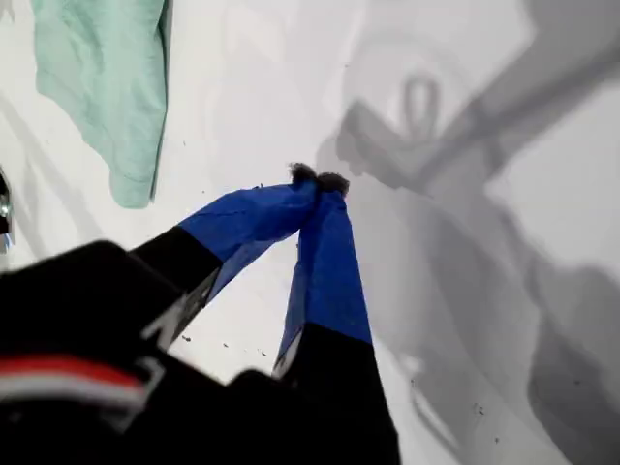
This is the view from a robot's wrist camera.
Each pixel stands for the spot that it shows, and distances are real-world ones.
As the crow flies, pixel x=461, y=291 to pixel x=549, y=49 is 7 cm.
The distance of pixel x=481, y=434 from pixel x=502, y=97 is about 11 cm.
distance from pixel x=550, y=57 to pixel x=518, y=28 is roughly 1 cm
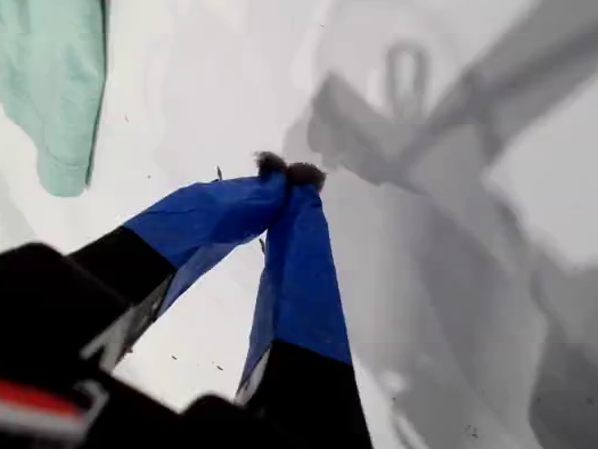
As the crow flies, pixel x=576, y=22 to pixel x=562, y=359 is 8 cm.
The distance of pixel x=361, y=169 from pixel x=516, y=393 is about 7 cm.
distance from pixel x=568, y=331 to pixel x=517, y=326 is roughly 1 cm
